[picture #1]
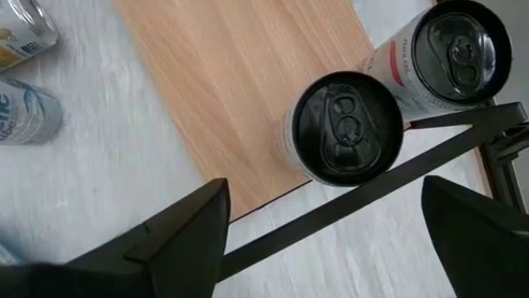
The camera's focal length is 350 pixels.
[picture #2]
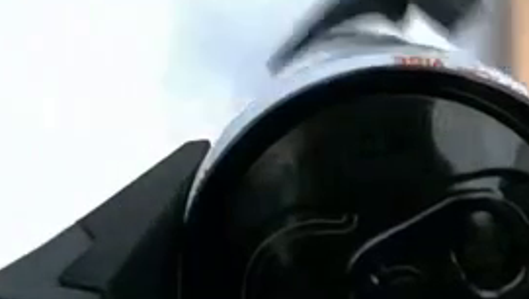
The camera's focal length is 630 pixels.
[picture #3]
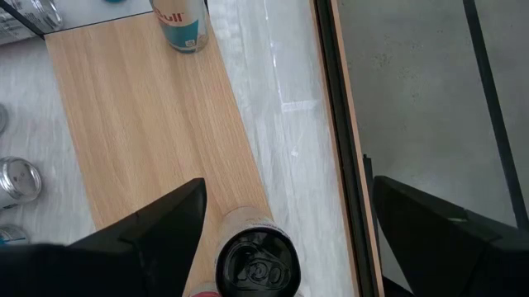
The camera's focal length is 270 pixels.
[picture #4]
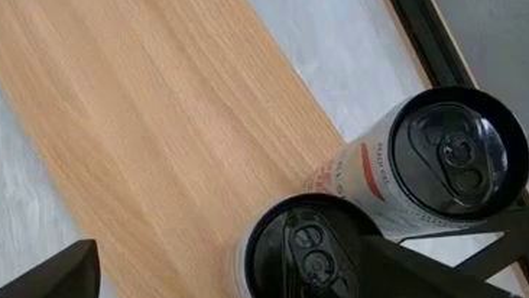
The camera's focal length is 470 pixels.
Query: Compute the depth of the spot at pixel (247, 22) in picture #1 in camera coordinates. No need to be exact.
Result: Around 32 cm
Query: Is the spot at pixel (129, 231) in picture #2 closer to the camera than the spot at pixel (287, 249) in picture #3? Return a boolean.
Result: True
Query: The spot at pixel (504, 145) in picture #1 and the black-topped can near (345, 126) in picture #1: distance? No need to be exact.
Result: Around 28 cm
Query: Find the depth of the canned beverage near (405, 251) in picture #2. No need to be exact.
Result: Around 8 cm
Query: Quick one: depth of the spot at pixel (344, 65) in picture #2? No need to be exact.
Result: Around 8 cm
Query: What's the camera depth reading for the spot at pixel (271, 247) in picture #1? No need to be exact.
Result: Around 19 cm
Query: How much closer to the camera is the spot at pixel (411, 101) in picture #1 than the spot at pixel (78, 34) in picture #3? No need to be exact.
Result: 14 cm
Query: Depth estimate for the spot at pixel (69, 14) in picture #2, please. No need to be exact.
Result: Around 44 cm
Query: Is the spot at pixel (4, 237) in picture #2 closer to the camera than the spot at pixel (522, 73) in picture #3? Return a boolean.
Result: True
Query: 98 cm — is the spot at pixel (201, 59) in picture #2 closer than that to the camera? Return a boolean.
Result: True
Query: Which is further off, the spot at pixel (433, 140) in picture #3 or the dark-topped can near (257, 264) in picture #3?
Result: The spot at pixel (433, 140) in picture #3
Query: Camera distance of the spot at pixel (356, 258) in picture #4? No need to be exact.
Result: Around 18 cm
